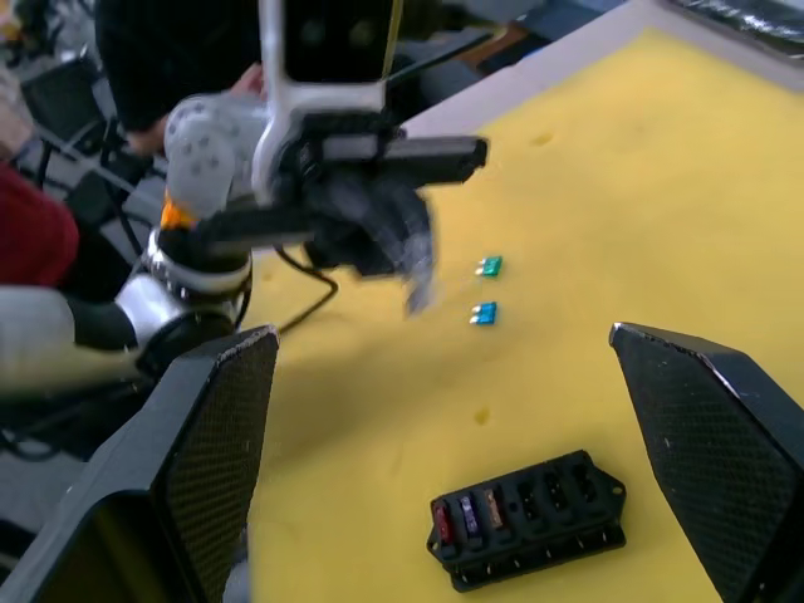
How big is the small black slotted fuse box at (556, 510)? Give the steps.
Real size ≈ 10.7 cm
Endpoints: (428, 548), (625, 491)
Size in pixels = √((625 - 428)² + (548 - 491)²) = 205 px
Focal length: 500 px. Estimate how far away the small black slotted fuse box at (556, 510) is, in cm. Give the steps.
Depth = focal length × real size / size in pixels = 500 × 10.7 / 205 = 26.1 cm
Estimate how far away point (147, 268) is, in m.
0.335
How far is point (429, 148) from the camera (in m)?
0.202
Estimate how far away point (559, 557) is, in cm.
24.2
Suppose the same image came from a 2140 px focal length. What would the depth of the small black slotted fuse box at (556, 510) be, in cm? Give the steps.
Depth = focal length × real size / size in pixels = 2140 × 10.7 / 205 = 111.7 cm
